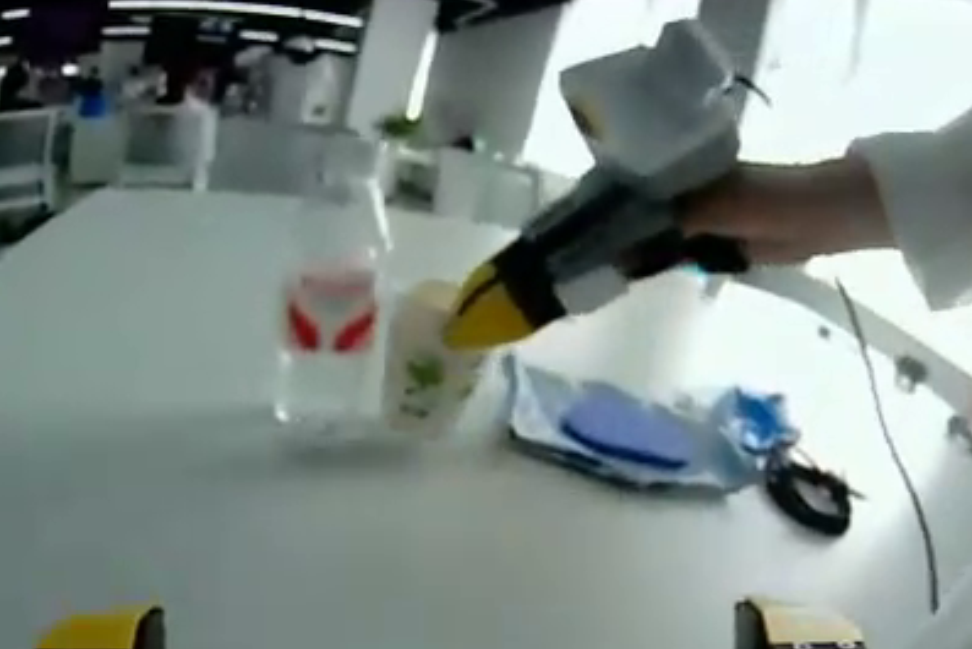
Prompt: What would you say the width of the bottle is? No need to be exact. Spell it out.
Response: Five centimetres

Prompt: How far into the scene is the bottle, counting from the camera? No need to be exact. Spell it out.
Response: Twenty-five centimetres

